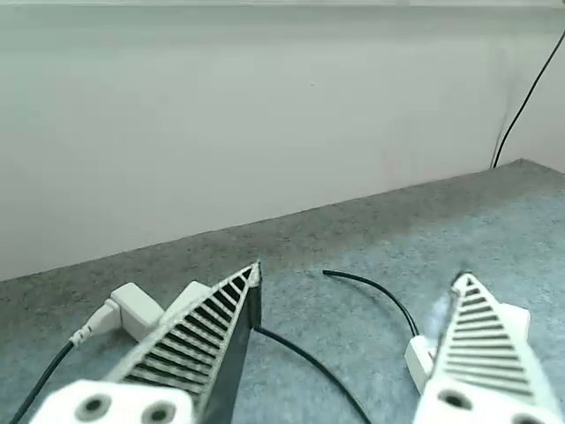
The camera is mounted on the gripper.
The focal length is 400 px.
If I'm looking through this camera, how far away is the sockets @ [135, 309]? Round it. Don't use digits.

Thirty centimetres.

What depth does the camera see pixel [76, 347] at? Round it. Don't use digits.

Thirty centimetres.

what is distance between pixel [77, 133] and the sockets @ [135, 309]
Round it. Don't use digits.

Eighteen centimetres.

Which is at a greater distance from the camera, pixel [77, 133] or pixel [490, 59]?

Pixel [490, 59].

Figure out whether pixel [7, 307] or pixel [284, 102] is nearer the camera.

Pixel [7, 307].

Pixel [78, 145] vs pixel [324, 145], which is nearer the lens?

Pixel [78, 145].

